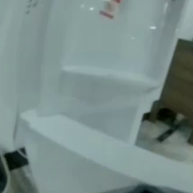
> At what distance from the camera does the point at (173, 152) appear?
69.0 centimeters.
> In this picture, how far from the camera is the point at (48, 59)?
16.6 centimeters.
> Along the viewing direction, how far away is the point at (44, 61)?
16.5 centimeters.
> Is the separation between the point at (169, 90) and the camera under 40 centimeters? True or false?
False.
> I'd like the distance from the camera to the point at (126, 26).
23.3 centimeters.
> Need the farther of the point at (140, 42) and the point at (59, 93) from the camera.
The point at (140, 42).
